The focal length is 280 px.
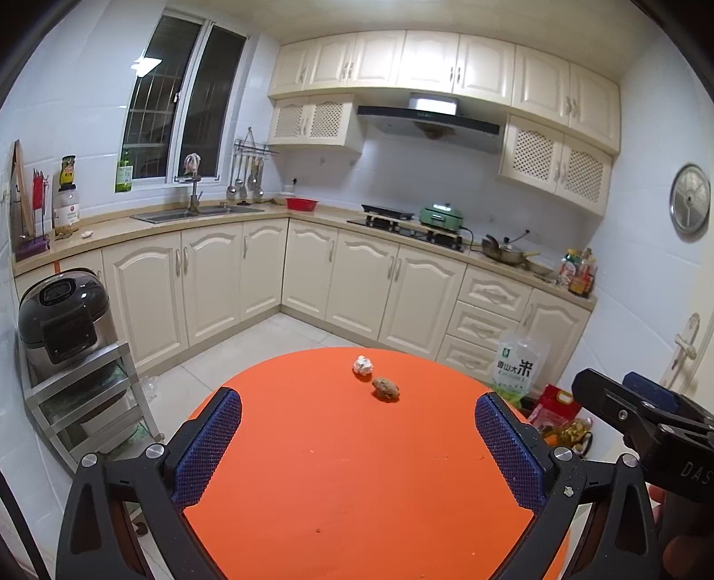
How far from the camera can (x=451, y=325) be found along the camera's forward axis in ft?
5.619

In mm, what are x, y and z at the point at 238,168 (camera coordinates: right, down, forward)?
(-986, -1029, 2118)

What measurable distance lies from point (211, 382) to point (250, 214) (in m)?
1.023

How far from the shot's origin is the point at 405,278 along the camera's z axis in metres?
1.785

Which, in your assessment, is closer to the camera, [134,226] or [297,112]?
[134,226]

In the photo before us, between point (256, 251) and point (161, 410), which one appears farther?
point (256, 251)

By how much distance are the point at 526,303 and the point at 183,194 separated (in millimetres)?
2333

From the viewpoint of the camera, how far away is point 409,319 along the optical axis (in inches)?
72.13

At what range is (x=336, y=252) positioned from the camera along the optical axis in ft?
6.421

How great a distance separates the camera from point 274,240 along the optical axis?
77.64 inches

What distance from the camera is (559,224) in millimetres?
1724

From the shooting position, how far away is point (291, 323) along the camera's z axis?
6.864ft

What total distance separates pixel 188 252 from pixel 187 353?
0.594m

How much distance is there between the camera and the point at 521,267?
1560 mm

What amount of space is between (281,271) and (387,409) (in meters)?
1.874

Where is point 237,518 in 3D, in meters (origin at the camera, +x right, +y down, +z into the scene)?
(-0.121, 0.223, 0.200)

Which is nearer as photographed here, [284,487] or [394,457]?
[284,487]
